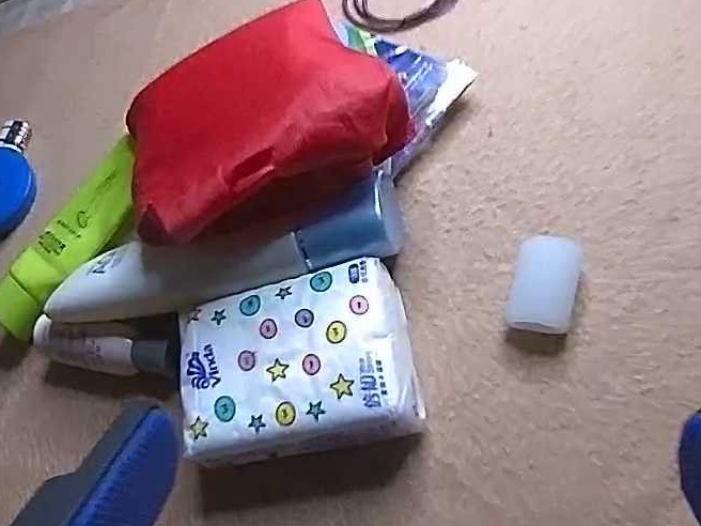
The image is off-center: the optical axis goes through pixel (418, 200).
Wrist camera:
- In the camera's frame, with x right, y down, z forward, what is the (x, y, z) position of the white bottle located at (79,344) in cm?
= (-13.4, 4.6, 22.8)
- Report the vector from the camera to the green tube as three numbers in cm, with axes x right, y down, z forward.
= (-14.5, -0.7, 26.8)
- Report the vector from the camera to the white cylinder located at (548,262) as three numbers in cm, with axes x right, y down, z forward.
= (3.9, 1.2, 20.7)
